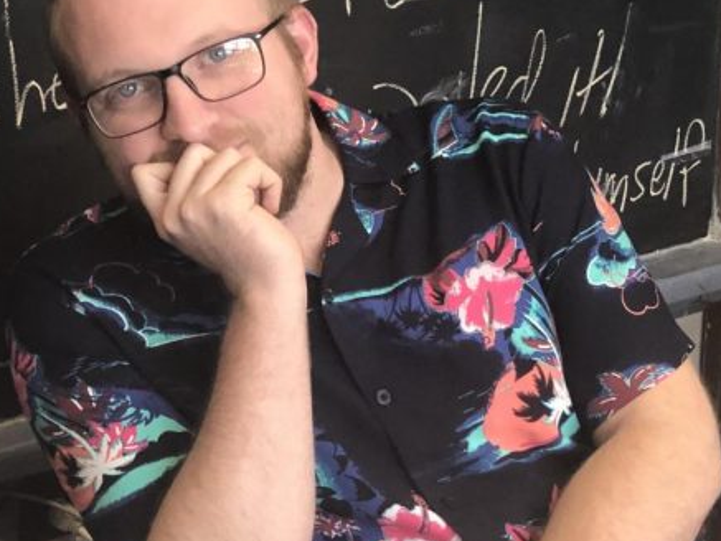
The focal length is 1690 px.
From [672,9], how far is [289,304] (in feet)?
3.97

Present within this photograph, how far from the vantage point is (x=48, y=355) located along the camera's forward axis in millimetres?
1402

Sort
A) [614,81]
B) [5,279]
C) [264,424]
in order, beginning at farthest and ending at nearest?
[614,81], [5,279], [264,424]

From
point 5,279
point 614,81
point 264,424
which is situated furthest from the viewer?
point 614,81

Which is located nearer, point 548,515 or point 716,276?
point 548,515

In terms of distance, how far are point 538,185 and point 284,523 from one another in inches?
16.1

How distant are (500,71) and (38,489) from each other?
0.79 m

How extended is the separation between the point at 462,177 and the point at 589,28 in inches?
30.8

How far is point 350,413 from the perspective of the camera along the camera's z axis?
57.5 inches

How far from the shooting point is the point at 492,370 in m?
1.49

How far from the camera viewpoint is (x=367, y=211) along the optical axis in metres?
1.51

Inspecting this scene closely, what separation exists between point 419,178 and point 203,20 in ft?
0.86

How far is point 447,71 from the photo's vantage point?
6.85 ft

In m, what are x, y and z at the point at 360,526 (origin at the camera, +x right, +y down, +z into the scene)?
(0.00, 0.22, 1.45)

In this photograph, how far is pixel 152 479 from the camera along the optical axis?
1.37 meters

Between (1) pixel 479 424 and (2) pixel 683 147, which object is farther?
(2) pixel 683 147

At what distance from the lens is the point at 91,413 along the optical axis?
1.38 meters

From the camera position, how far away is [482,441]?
4.85 feet

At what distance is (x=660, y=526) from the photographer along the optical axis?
1.41 metres

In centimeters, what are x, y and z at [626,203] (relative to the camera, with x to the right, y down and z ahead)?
(37, -9, 237)

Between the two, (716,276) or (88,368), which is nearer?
(88,368)

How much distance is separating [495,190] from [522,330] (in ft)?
0.42

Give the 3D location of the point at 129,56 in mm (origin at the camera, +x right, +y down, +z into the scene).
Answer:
(-183, -170, 1379)
